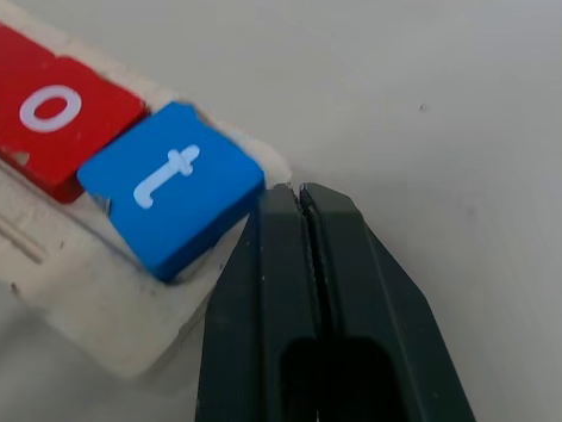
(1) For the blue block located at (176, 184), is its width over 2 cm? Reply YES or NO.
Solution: YES.
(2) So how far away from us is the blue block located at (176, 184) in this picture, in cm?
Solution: 9.9
